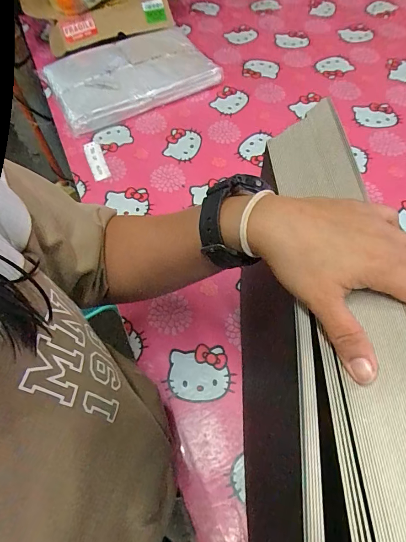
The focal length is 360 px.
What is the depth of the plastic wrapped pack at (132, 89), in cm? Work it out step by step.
Edges: (66, 121), (215, 63)
Actual size ~ 34.9 cm
Apparent size = sqrt((215 - 66)**2 + (121 - 63)**2) = 160 px
Distance from the camera = focal length * actual size / apparent size = 360 * 34.9 / 160 = 78.5 cm
